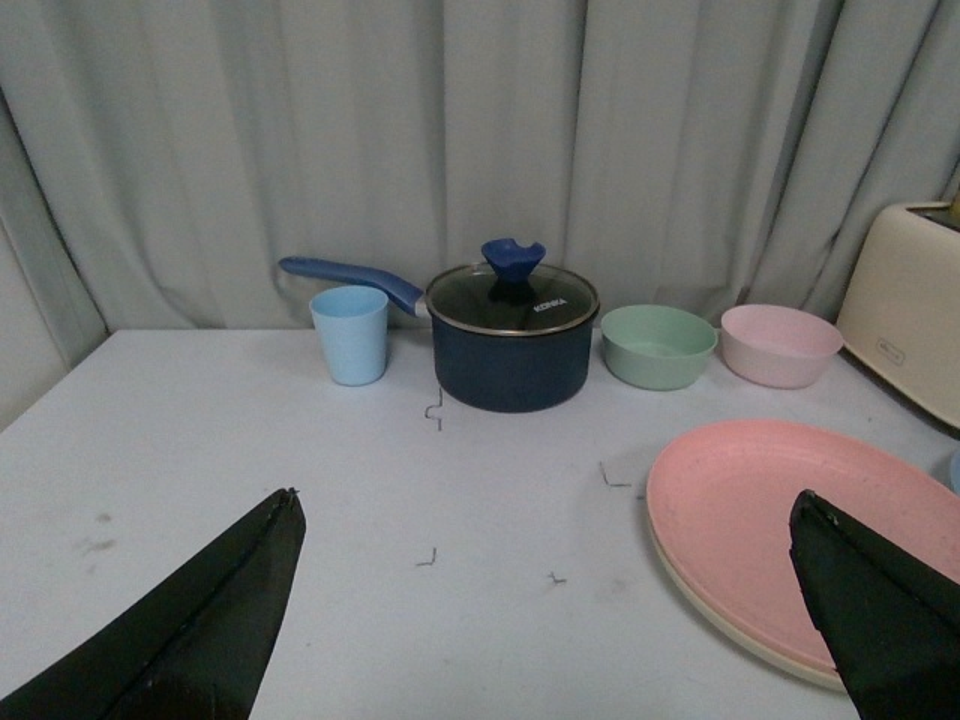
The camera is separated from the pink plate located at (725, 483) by 470 mm.
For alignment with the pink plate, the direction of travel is right.
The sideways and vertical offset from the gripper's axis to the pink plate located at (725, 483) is 185 mm right and 244 mm down.
